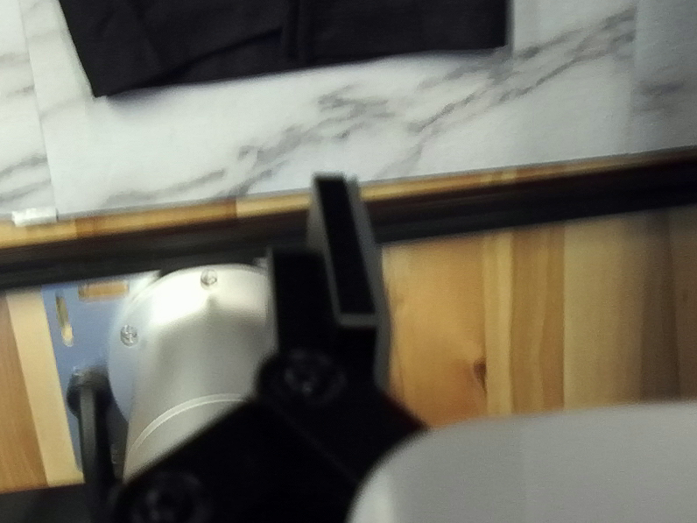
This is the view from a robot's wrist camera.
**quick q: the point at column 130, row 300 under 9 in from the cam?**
Nope.

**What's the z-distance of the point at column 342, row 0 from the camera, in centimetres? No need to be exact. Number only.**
44

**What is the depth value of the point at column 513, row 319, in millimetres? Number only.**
555

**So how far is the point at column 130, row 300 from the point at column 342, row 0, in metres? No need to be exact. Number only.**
0.20

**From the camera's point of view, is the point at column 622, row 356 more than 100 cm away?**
Nope.

